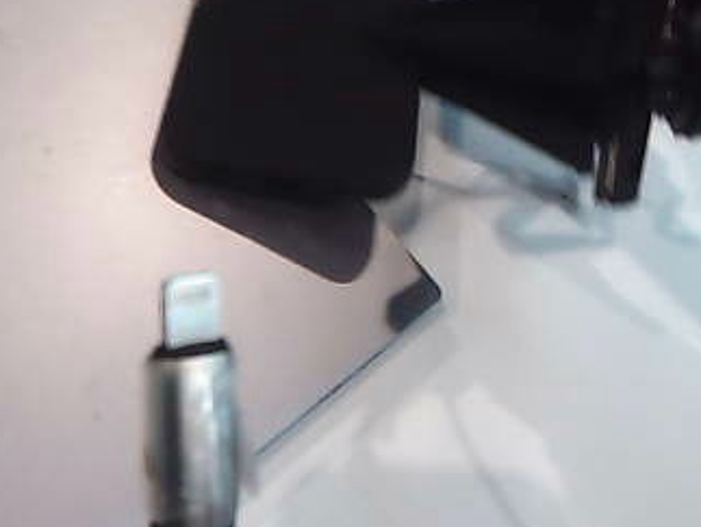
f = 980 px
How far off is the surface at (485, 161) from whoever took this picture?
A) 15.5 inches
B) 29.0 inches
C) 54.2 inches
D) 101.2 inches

A

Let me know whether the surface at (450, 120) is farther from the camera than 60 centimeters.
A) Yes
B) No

B

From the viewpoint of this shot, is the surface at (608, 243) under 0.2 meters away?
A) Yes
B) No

B

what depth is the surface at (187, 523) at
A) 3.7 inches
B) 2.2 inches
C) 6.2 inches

A

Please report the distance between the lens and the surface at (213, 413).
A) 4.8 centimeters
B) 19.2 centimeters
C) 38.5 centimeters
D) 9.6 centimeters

D

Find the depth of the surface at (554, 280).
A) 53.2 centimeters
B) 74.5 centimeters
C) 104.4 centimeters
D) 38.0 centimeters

D

